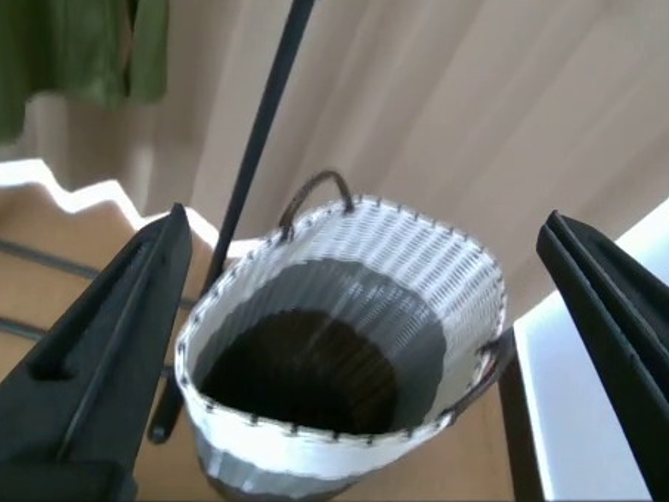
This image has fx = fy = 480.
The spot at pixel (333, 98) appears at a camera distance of 90.9 centimetres.
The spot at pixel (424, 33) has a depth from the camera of 81.4 centimetres.
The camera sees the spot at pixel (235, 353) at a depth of 88.0 centimetres.
